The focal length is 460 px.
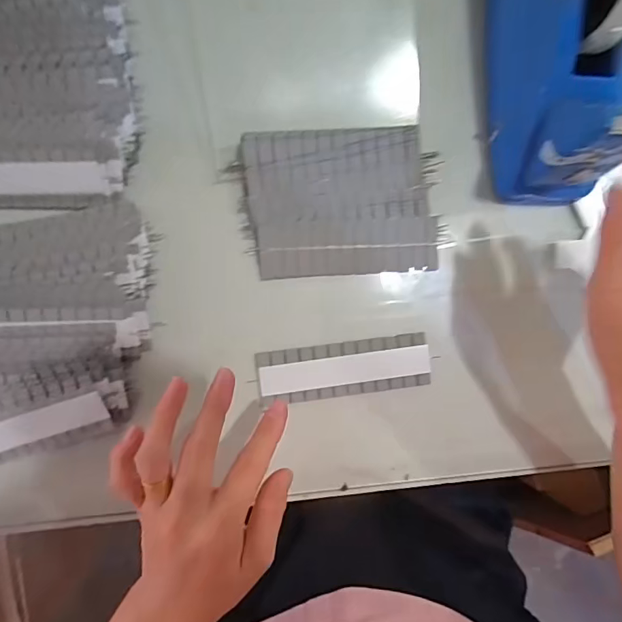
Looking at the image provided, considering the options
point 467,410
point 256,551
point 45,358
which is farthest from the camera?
point 467,410

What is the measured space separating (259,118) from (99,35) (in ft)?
0.384

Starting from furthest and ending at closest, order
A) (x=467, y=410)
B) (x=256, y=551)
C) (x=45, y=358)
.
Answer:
(x=467, y=410) → (x=45, y=358) → (x=256, y=551)

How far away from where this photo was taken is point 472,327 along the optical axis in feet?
1.146

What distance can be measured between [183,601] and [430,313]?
0.243 meters

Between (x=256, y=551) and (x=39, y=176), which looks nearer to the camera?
(x=256, y=551)

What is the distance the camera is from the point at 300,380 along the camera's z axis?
0.334m

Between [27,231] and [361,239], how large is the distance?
229 millimetres

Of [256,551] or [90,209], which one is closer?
[256,551]

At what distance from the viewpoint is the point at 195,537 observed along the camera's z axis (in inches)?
9.68

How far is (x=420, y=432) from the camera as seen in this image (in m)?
0.339

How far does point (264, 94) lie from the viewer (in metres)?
0.346

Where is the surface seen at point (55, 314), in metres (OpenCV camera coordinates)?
(-0.168, 0.002, 0.302)

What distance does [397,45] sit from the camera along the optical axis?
1.119 ft

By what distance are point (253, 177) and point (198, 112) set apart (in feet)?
0.217

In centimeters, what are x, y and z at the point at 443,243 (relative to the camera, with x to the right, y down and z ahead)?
(9.8, -5.0, 33.9)

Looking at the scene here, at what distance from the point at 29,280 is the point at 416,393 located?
0.279 meters

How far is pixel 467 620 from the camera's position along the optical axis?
390mm

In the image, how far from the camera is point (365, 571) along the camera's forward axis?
1.223 ft

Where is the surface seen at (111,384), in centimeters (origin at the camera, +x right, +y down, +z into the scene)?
(-13.4, 4.9, 30.7)

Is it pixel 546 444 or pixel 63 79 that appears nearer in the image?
pixel 63 79

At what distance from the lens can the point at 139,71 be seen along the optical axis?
1.061ft

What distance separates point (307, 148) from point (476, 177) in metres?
0.132
